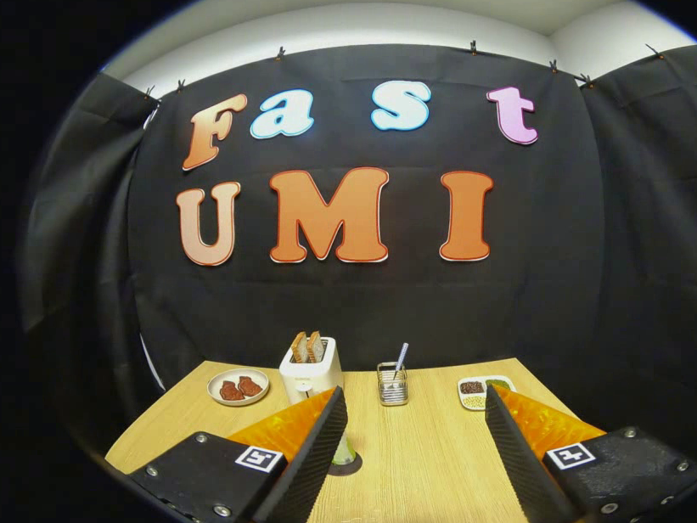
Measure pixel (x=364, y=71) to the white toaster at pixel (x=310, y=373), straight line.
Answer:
106.8 cm.
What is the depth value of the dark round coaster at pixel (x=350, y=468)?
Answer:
37.6 cm.
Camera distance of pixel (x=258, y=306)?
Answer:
87.9 cm.
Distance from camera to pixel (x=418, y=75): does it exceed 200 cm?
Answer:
No.
